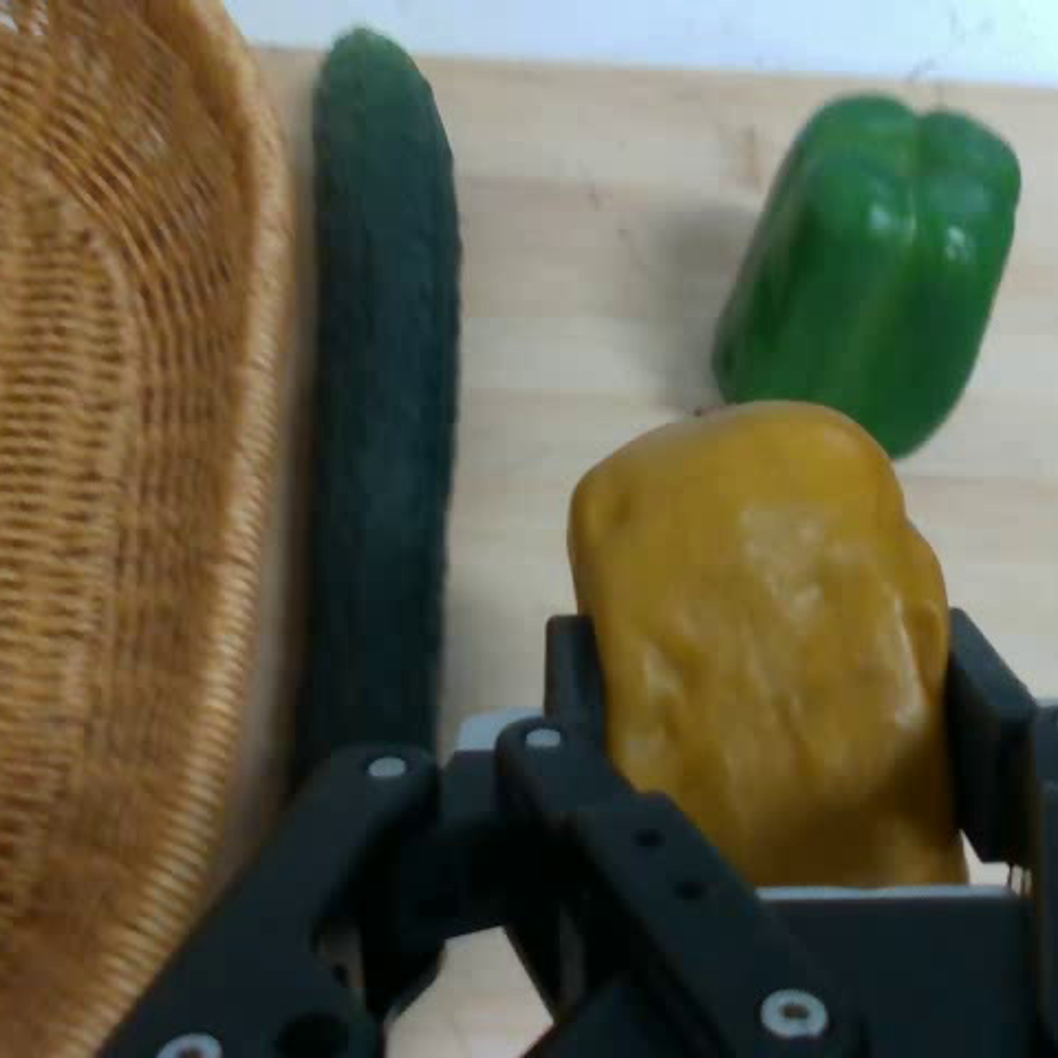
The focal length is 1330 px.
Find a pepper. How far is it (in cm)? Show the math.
Location: (871, 267)
Edge pixels: (756, 228), (993, 306)
Apparent size = √((993 - 756)² + (306 - 228)²) = 250 px
Real size ≈ 6.2 cm
Depth = focal length · real size / apparent size = 1330 · 6.2 / 250 = 33.0 cm
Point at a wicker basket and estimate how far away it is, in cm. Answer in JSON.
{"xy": [36, 486], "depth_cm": 34.3}
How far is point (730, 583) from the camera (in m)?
0.176
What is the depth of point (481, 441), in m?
0.368
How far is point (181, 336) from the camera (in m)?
0.356
